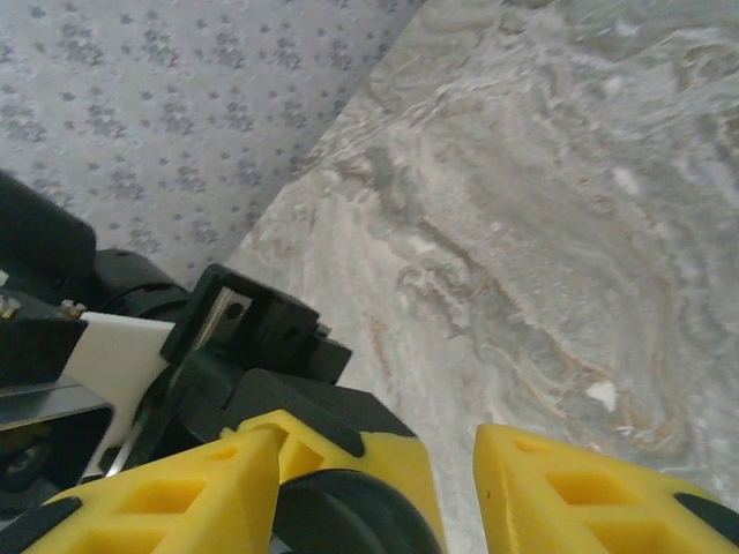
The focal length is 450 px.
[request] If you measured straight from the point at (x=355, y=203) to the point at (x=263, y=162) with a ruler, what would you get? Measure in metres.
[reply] About 0.223 metres.
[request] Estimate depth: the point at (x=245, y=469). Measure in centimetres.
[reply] About 7.4 centimetres.
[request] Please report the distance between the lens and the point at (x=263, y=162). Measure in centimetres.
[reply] About 71.0 centimetres.
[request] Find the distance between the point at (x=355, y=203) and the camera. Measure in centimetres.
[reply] About 57.0 centimetres.
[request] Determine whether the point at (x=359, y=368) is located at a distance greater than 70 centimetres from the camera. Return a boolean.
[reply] False
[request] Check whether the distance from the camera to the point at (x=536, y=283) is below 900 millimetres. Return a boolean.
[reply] True
